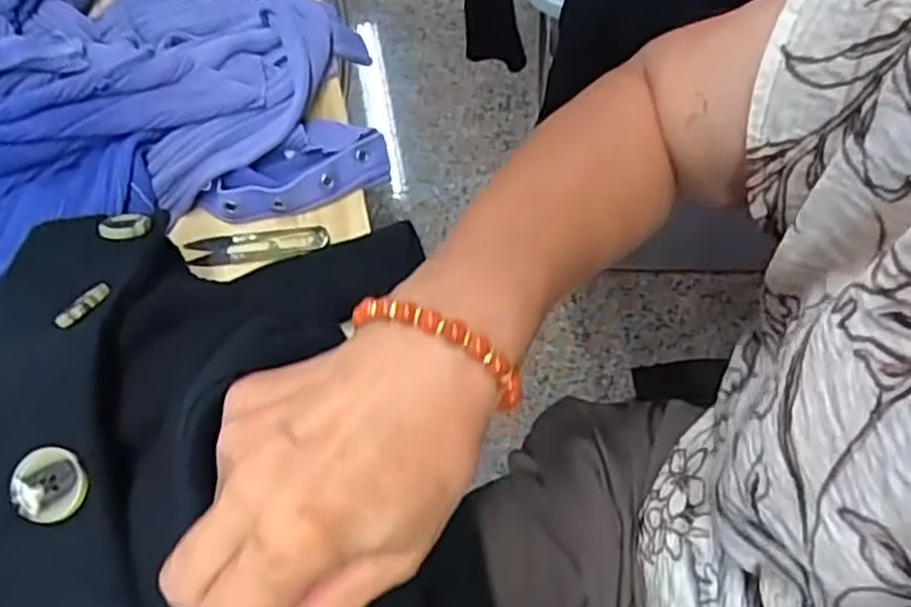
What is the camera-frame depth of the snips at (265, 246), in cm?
51.0
